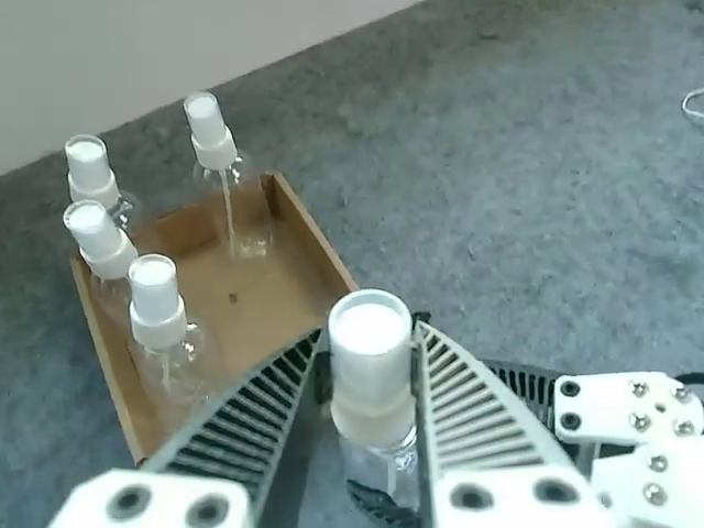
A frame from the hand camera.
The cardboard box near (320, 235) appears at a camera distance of 33.4cm.
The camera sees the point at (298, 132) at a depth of 44.7cm.
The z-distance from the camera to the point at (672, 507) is 11.4cm.
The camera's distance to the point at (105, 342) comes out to 29.7cm.
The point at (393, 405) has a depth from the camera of 13.7cm.
